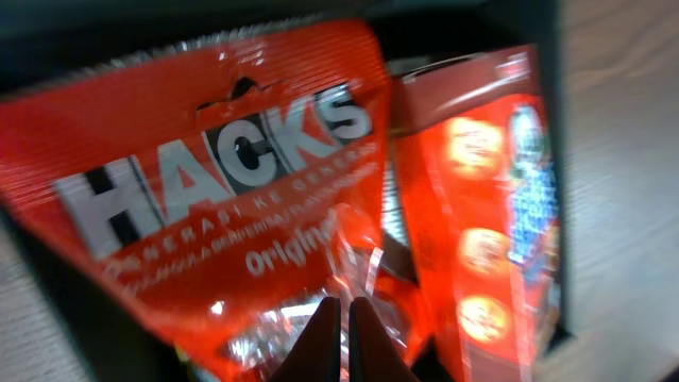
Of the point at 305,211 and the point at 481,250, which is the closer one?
the point at 305,211

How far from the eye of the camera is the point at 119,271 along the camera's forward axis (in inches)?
3.65

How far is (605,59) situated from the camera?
0.866ft

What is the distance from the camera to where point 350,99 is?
0.382 feet

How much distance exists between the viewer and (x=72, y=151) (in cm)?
8.9

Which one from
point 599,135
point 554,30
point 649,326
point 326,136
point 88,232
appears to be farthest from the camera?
point 649,326

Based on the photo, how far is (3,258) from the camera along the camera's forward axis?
144 millimetres

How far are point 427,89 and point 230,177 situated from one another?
7.0 cm

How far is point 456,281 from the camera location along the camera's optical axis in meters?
0.14

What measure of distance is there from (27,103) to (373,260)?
107 millimetres

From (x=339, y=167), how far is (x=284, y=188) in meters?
0.02

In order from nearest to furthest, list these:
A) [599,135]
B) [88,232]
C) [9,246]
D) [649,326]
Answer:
[88,232], [9,246], [599,135], [649,326]

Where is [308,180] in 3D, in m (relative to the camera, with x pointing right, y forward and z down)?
(-0.010, 0.109, -0.003)

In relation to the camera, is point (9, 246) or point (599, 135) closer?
point (9, 246)

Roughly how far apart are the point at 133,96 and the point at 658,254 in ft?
1.57

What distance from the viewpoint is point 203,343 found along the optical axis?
0.344ft

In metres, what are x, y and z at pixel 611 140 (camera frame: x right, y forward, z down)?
(0.230, 0.287, -0.042)

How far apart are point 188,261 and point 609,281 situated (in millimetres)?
388

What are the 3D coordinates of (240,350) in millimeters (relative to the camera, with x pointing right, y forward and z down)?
(-32, 112, 52)

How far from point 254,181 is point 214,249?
23 mm

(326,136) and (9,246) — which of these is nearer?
(326,136)

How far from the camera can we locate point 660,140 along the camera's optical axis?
0.32 m

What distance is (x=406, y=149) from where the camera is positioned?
0.13 metres
